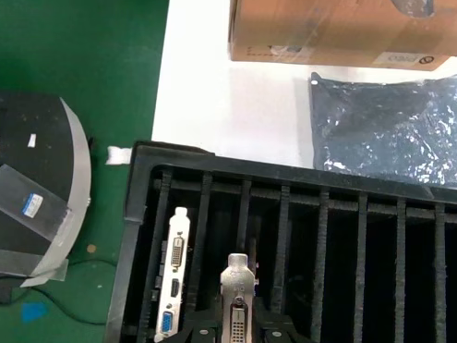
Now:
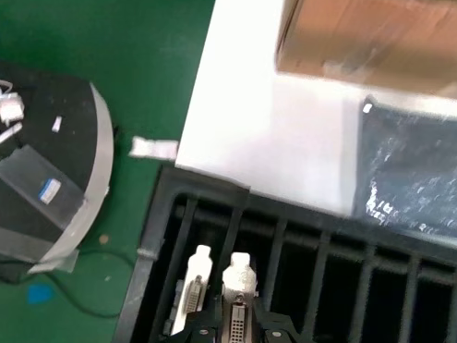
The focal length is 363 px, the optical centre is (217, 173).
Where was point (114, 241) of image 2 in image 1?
[101, 249]
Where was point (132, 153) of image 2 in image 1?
[109, 162]
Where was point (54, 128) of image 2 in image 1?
[30, 145]
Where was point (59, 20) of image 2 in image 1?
[21, 42]
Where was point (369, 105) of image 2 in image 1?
[315, 82]
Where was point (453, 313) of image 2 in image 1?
[400, 239]
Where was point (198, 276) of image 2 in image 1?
[179, 233]
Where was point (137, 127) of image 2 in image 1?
[110, 136]
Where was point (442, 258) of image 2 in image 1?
[383, 193]
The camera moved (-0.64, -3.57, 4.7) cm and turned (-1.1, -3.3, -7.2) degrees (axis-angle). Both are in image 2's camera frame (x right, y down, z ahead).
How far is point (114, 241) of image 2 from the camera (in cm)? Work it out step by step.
In image 1: (101, 249)
Lens distortion: small
With the camera's turn undone = (101, 249) rotated by (1.1, 3.3, 7.2) degrees = (116, 227)
Disparity in y = 227 - 241 = -14 px
Pixels from centre = 227 - 173 = 54 px
Depth = (focal length * move down - pixels from centre * move ahead) / disparity = (363 * (-3.57) - 54 * 4.7) / (-14) = (-1295.91 - 253.8) / (-14) = -1549.71 / (-14) = 110.7 cm
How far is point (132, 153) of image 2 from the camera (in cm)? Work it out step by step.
In image 1: (109, 162)
Lens distortion: small
With the camera's turn undone = (109, 162) rotated by (1.1, 3.3, 7.2) degrees = (134, 143)
Disparity in y = 143 - 153 = -10 px
Pixels from centre = 143 - 173 = -30 px
Depth = (focal length * move down - pixels from centre * move ahead) / disparity = (363 * (-3.57) - (-30) * 4.7) / (-10) = (-1295.91 - (-141)) / (-10) = -1154.91 / (-10) = 115.5 cm
